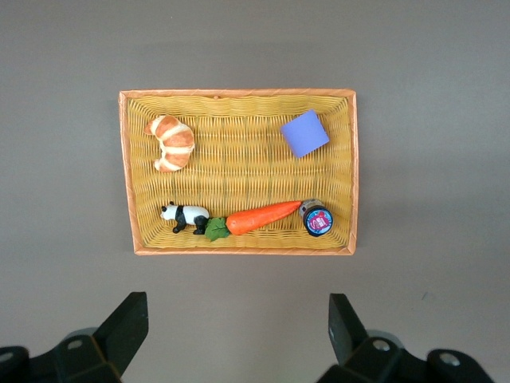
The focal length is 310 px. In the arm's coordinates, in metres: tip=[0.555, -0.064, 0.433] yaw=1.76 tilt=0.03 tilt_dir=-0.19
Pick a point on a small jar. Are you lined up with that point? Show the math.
Small jar: at (317, 219)
Going straight down, the gripper lands at: (254, 201)
Error right in the image ≈ 0.103 m
Error up in the image ≈ -0.019 m
Image right, in the arm's axes = (cos(yaw), sin(yaw)) = (cos(1.76), sin(1.76)) = (-0.188, 0.982)
Image up, in the arm's axes = (-sin(yaw), cos(yaw)) = (-0.982, -0.188)
Move = error right · image right + error up · image up = 0.103 · (-0.188, 0.982) + (-0.019) · (-0.982, -0.188) = (-0.001, 0.105) m
Target = tip + move = (0.555, -0.064) + (-0.001, 0.105) = (0.554, 0.041) m
Length of the move = √((-0.001)² + 0.105²) = 0.105 m
Lined up (within 0.02 m)? 0.105 ≥ 0.02, so no
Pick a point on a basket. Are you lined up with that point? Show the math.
Basket: at (243, 167)
Going straight down, the gripper lands at: (254, 201)
Error right in the image ≈ -0.021 m
Error up in the image ≈ 0.066 m
Image right, in the arm's axes = (cos(yaw), sin(yaw)) = (cos(1.76), sin(1.76)) = (-0.188, 0.982)
Image up, in the arm's axes = (-sin(yaw), cos(yaw)) = (-0.982, -0.188)
Move = error right · image right + error up · image up = -0.021 · (-0.188, 0.982) + 0.066 · (-0.982, -0.188) = (-0.061, -0.033) m
Target = tip + move = (0.555, -0.064) + (-0.061, -0.033) = (0.494, -0.097) m
Length of the move = √((-0.061)² + (-0.033)²) = 0.069 m
Lined up (within 0.02 m)? 0.069 ≥ 0.02, so no
